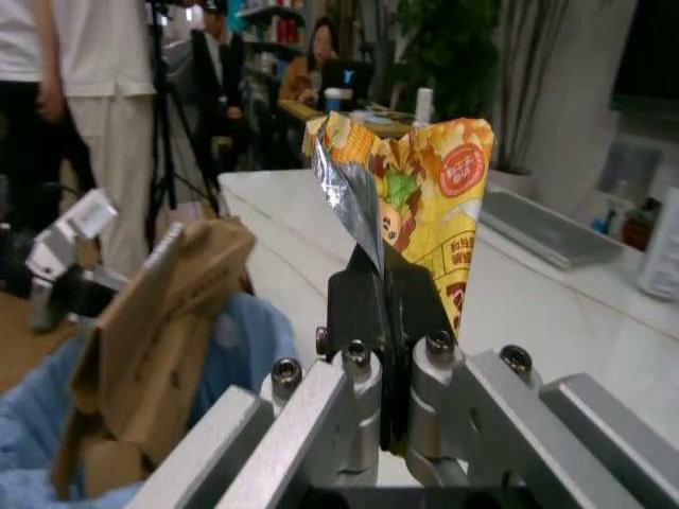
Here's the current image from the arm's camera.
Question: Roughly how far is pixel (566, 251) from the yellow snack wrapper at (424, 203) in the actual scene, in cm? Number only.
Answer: 63

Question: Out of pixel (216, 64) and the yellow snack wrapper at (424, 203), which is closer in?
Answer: yellow snack wrapper at (424, 203)

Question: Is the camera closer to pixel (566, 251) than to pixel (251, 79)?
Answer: yes

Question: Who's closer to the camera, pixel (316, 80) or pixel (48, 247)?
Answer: pixel (48, 247)

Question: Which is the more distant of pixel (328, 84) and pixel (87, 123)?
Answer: pixel (328, 84)

